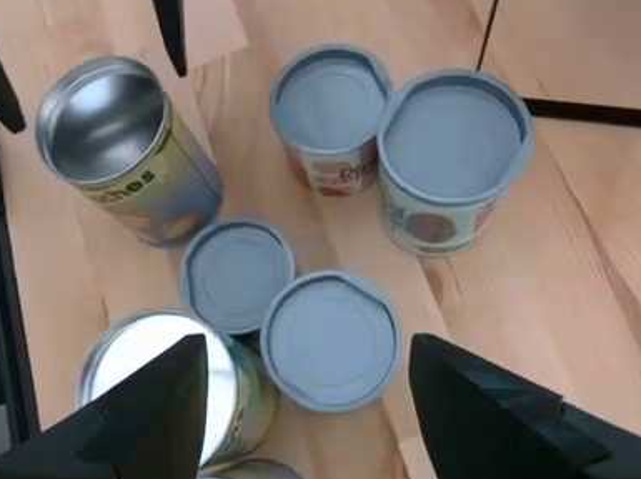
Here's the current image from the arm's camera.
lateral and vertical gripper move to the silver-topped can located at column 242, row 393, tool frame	2.0 cm left; 6.9 cm down
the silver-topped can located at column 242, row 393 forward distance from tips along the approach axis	8.7 cm
